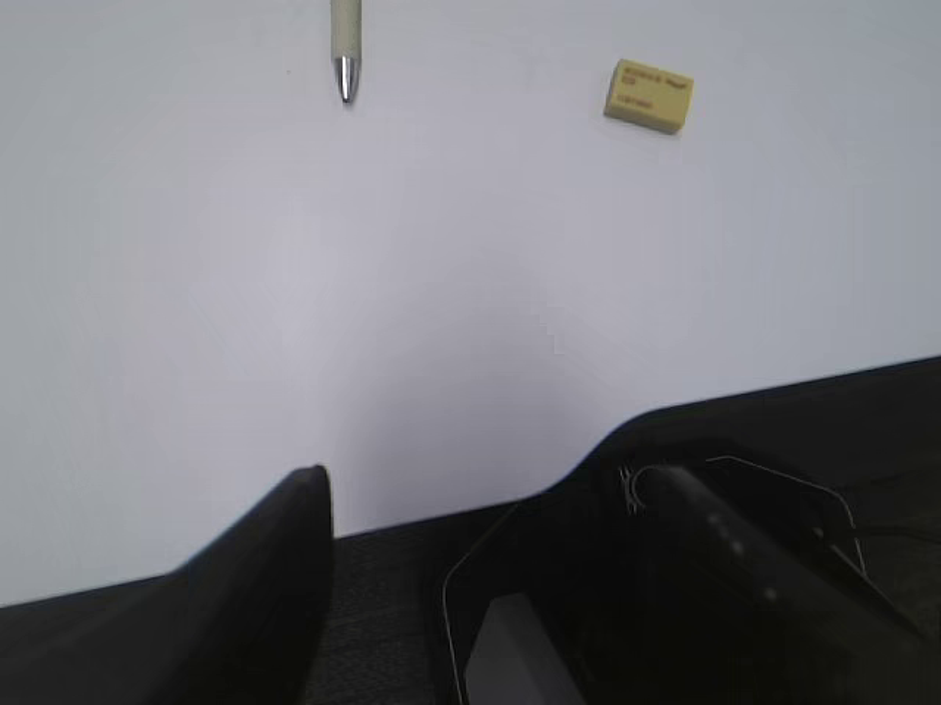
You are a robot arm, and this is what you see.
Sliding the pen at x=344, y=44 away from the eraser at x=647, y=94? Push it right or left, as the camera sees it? Left.
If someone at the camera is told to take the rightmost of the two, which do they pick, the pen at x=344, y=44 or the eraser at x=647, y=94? The eraser.
